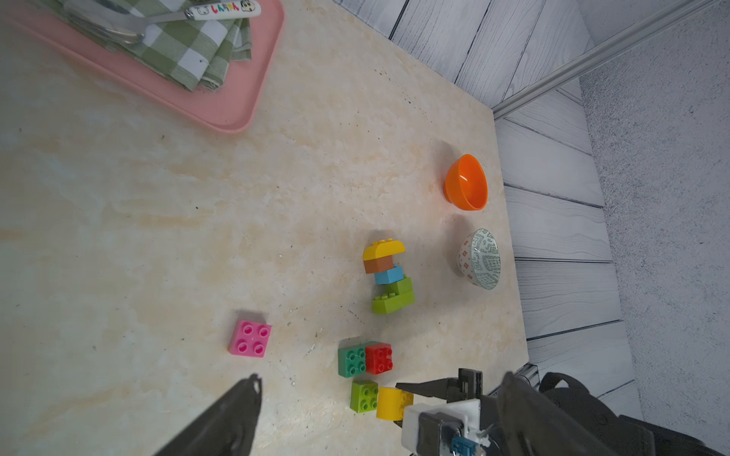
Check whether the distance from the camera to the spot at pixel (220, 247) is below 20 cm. no
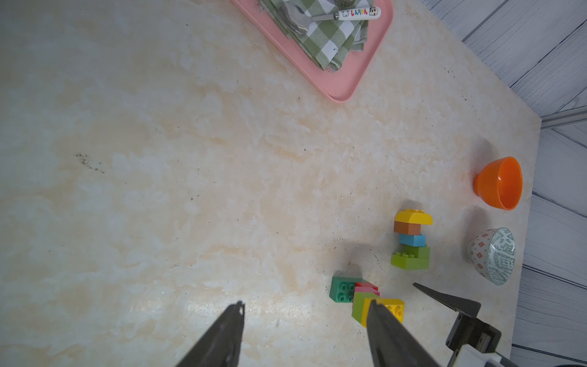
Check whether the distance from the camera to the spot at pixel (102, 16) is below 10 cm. no
